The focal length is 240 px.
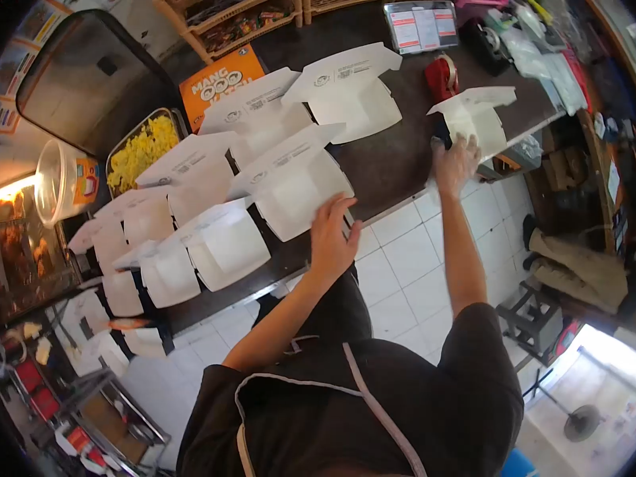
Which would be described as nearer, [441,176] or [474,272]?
[474,272]

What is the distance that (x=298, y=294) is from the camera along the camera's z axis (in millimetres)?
392

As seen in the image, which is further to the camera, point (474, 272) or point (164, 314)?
point (164, 314)

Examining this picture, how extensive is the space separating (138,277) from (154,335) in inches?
12.10

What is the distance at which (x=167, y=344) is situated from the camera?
1.946 ft

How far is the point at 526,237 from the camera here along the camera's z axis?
53.26 inches

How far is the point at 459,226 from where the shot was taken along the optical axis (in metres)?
0.391

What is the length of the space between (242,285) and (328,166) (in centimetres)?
33.9

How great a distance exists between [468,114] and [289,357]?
0.739 meters

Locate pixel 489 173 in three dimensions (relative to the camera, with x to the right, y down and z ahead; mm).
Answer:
(1063, -406, 1208)

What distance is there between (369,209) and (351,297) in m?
0.263

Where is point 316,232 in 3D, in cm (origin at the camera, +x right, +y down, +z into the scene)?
(-0.2, -1.1, 41.6)

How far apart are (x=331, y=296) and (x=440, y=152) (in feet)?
1.513

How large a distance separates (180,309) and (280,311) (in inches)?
13.93

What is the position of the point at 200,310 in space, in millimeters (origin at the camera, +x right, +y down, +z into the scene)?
(-306, 186, 565)

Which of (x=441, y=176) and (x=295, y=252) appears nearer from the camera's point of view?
(x=441, y=176)

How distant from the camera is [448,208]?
419mm

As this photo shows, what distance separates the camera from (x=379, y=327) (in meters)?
1.491

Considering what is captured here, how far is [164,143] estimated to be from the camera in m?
0.523

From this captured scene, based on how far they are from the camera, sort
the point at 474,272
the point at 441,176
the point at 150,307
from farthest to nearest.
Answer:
the point at 150,307 → the point at 441,176 → the point at 474,272

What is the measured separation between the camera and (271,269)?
1.817 ft

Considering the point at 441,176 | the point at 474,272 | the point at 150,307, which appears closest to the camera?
the point at 474,272

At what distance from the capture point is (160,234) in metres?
0.637
